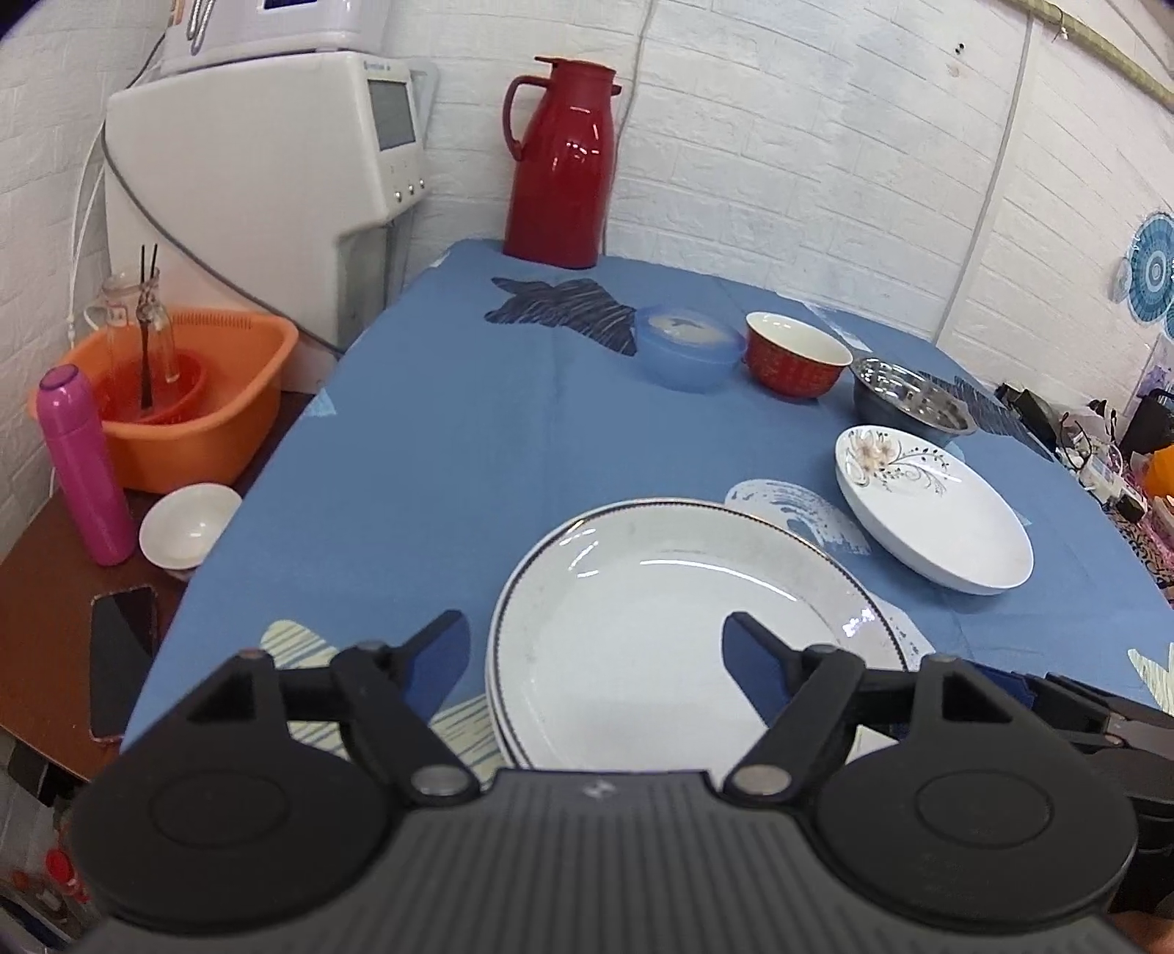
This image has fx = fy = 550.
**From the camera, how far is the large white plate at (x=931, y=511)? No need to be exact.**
15in.

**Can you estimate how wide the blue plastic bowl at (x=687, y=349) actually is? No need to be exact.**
3in.

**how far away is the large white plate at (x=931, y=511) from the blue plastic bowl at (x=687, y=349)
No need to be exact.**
9in.

